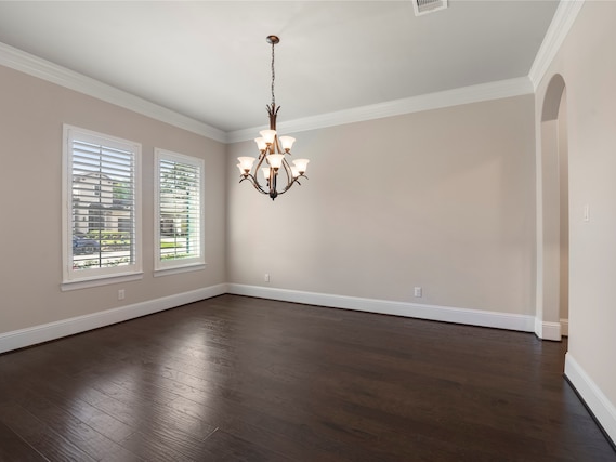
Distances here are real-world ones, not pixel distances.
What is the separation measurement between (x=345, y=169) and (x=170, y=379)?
3304 mm

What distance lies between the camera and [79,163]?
335 centimetres

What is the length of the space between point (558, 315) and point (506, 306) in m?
0.48

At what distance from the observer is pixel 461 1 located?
6.89ft

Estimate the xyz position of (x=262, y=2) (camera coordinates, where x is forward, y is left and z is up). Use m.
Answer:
(2.16, 0.34, 1.73)

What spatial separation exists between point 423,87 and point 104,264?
14.7 feet

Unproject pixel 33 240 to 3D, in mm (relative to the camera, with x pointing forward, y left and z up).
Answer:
(3012, 2811, -99)

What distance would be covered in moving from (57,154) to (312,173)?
10.1 ft

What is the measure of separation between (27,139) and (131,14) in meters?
1.75

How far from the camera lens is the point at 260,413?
1.87m

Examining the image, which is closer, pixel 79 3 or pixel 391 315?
pixel 79 3

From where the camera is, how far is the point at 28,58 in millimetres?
2930

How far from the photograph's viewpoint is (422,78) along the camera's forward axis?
3227 mm

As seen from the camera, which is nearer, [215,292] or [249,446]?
[249,446]

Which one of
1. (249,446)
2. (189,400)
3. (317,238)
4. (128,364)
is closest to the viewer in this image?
(249,446)

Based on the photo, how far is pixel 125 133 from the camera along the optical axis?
3.79 meters

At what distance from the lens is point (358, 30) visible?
96.5 inches

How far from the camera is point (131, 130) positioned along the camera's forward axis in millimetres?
3863

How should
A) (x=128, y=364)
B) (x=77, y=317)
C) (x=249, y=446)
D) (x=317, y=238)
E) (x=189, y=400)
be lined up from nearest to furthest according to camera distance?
(x=249, y=446) < (x=189, y=400) < (x=128, y=364) < (x=77, y=317) < (x=317, y=238)

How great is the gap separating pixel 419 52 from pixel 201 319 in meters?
4.00

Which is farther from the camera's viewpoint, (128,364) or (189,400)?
(128,364)

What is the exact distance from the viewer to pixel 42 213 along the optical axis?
3073mm

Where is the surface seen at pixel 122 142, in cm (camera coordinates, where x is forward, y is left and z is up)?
(375, 238, 115)
